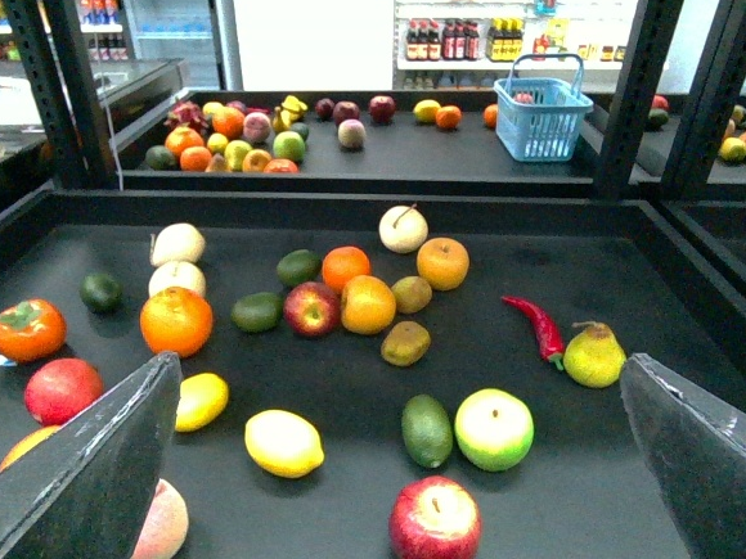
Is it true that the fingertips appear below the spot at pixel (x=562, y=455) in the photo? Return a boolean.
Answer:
False
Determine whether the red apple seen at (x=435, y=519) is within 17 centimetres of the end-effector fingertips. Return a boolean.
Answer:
False
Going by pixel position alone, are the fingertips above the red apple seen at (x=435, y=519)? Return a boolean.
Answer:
True
